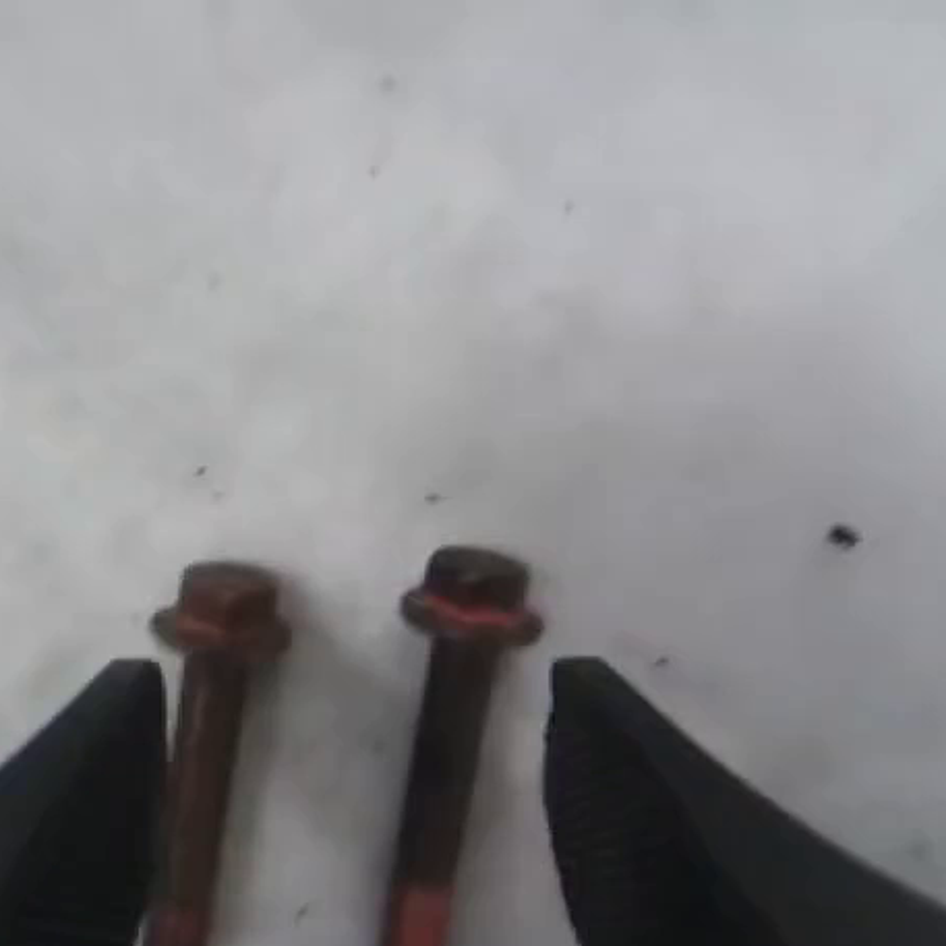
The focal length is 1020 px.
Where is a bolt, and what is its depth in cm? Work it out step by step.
Position in the image: (226, 630)
Edge pixels: (209, 930), (222, 562)
Span in pixels = sqrt((222 - 209)**2 + (930 - 562)**2) = 368 px
Actual span ~ 5.6 cm
Depth = focal length * actual span / span in pixels = 1020 * 5.6 / 368 = 15.5 cm
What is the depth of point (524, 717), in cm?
15.7
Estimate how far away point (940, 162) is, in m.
0.15
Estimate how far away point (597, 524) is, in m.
0.15
